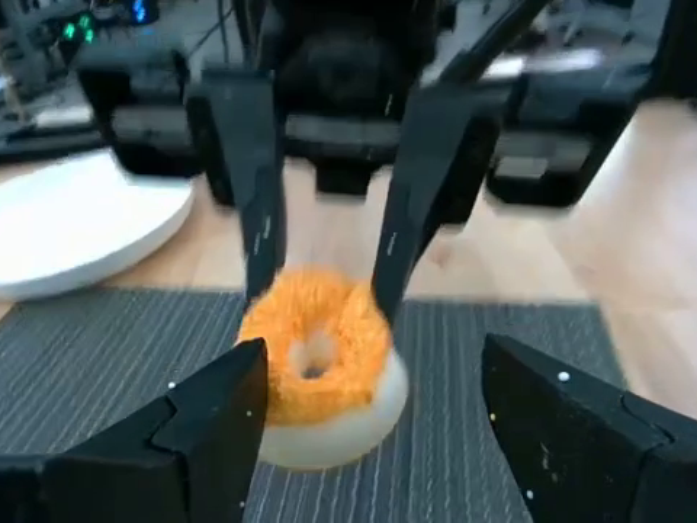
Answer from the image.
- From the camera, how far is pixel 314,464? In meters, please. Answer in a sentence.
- In this image, the depth of pixel 314,464 is roughly 0.110m.
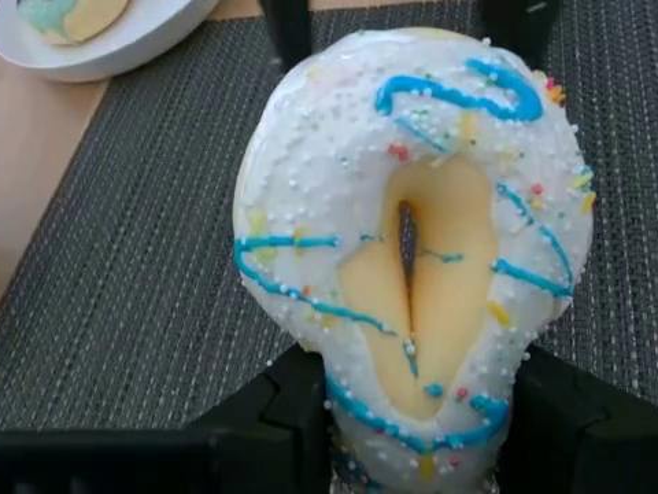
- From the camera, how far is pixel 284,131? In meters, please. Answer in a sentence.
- In this image, the depth of pixel 284,131 is roughly 0.075m.
